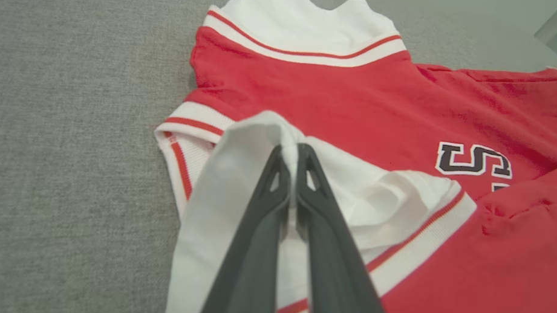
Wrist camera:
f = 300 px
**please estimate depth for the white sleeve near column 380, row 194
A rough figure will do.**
14 cm.

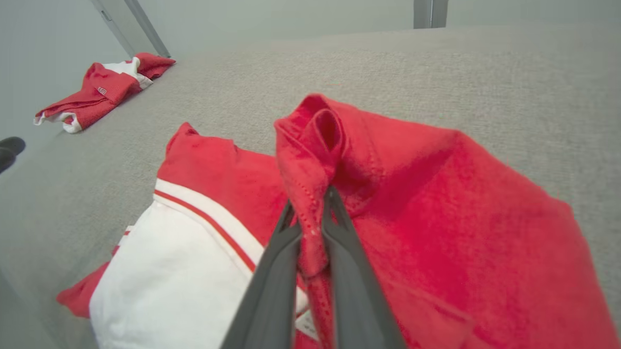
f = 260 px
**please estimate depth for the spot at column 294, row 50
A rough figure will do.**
36 cm.

